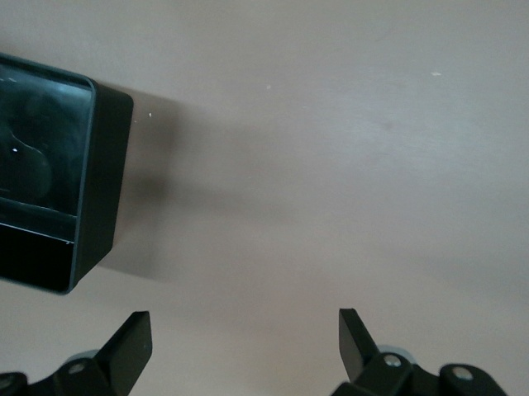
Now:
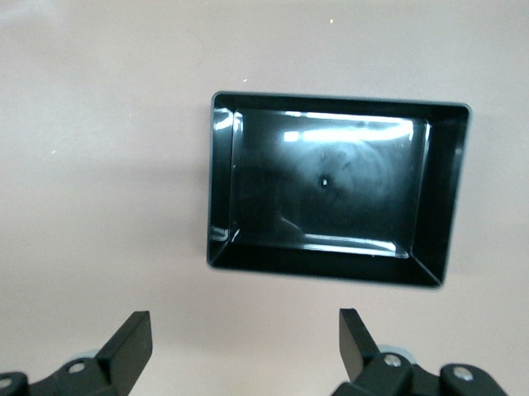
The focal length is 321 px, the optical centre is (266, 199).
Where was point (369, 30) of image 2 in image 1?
out of view
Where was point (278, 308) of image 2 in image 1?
hidden
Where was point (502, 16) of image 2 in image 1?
out of view
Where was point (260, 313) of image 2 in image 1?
hidden
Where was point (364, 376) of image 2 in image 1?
on the gripper
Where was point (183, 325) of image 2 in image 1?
[270, 360]
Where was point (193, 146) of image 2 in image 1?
[345, 149]
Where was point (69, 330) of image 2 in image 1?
hidden
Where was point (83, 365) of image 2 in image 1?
on the gripper
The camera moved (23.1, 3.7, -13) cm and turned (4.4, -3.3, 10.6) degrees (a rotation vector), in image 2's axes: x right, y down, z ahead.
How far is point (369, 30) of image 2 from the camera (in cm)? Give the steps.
Match in image 1: out of view, so can't triangulate
Depth by eye ≈ 47.3 cm
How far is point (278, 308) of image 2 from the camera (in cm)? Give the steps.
Match in image 1: hidden, so can't triangulate
Depth by eye ≈ 55.8 cm
